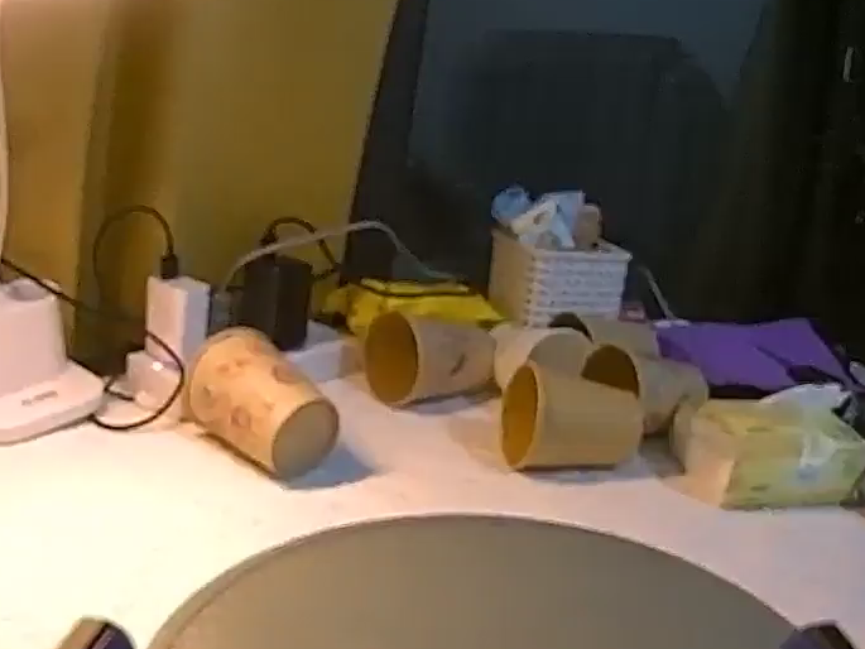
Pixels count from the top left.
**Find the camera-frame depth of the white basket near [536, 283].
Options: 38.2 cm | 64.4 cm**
64.4 cm

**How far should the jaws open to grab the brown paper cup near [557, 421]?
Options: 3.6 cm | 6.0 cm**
6.0 cm

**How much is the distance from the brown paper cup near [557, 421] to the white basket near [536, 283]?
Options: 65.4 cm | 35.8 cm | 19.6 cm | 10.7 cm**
19.6 cm

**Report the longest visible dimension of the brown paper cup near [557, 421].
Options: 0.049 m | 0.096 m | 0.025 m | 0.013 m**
0.096 m

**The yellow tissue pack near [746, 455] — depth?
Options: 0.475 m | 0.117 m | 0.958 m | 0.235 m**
0.475 m

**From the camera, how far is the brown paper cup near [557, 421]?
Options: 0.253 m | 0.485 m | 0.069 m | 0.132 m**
0.485 m

